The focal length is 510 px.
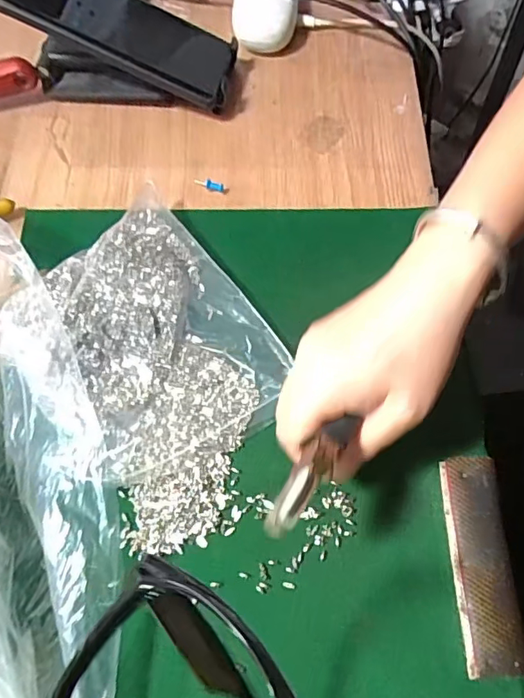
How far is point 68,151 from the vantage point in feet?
1.47

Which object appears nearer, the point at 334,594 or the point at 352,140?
the point at 334,594

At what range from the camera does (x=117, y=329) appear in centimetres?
33.6

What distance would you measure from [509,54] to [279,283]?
1.09 m

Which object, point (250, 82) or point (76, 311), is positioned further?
point (250, 82)

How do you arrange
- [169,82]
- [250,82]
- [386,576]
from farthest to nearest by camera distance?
[250,82], [169,82], [386,576]

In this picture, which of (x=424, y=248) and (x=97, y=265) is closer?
(x=424, y=248)

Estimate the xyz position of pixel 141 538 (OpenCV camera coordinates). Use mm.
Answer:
(-67, 109, 291)

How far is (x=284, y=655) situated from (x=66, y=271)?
269mm

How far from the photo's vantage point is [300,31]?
1.645 ft

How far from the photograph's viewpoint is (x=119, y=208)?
0.41 m

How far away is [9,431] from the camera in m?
0.30

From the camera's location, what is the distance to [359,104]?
455 millimetres

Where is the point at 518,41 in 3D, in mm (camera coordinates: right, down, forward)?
(548, -641, 1097)

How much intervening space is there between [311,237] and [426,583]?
252 mm

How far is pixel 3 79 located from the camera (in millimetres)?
453

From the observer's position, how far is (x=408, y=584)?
267mm

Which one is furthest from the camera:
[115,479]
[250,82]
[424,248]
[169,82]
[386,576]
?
[250,82]

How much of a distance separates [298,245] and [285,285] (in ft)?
0.12

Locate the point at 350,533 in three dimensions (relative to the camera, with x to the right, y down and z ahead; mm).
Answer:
(52, 107, 282)

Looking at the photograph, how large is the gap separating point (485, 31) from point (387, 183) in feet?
3.57

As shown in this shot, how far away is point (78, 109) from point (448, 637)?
1.578 ft

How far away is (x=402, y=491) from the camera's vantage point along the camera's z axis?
0.955 ft
